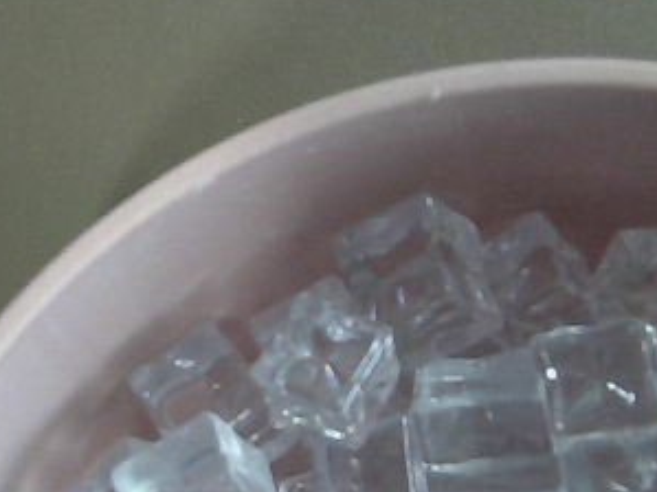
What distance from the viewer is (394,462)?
0.583 ft

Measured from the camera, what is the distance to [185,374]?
0.628 ft

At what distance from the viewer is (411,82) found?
136 millimetres

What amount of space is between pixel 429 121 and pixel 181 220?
0.037 metres

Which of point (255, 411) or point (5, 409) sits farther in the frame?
point (255, 411)

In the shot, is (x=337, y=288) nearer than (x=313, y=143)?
No

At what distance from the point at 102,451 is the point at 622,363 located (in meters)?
0.096

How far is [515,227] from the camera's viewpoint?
0.194 m

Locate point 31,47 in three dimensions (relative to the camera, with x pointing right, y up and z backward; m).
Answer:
(-0.068, 0.045, -0.232)

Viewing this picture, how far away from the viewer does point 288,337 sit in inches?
6.91

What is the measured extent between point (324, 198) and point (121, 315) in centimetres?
3.8

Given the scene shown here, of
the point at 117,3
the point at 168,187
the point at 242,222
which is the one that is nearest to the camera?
the point at 168,187

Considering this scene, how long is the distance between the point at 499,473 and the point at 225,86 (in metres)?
0.109

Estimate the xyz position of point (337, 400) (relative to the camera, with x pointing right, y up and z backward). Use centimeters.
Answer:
(0.2, -2.7, -17.5)

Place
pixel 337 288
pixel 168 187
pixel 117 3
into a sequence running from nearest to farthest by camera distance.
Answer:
pixel 168 187
pixel 337 288
pixel 117 3

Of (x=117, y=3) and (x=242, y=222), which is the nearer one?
(x=242, y=222)

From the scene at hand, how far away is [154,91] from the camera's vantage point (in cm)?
23.3

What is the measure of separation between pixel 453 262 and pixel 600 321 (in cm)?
2.8

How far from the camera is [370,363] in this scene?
177mm

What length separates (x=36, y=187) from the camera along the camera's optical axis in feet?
0.759

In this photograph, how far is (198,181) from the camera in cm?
13.4

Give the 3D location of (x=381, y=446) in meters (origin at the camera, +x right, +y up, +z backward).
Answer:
(0.009, -0.035, -0.178)

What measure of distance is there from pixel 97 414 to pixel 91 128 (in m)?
0.076
